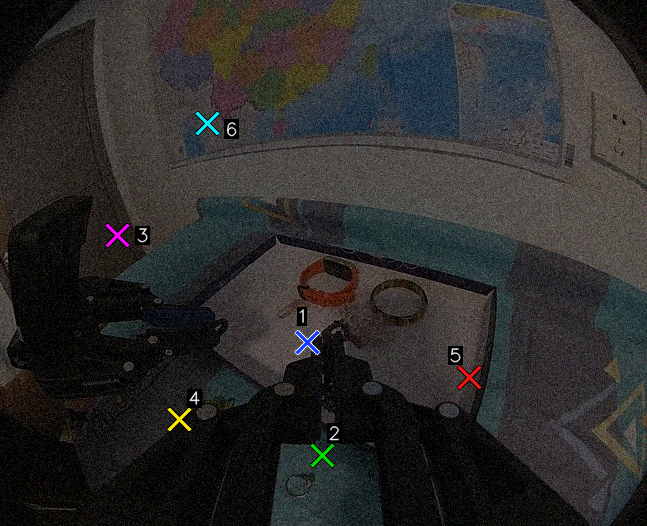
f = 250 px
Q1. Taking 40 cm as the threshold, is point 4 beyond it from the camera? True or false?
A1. false

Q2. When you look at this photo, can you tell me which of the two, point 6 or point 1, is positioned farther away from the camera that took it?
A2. point 6

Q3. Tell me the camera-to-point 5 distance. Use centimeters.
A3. 17.7 cm

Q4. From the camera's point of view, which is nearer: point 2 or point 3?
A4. point 2

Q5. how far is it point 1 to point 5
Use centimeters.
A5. 15.5 cm

